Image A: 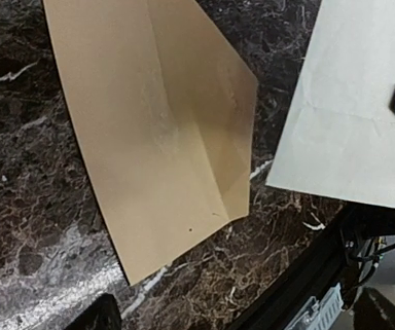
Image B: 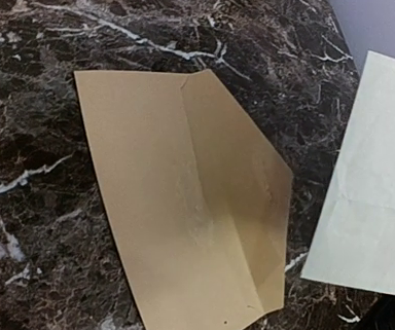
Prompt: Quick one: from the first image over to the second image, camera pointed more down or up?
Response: Up

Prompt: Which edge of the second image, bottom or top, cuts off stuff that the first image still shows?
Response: Bottom

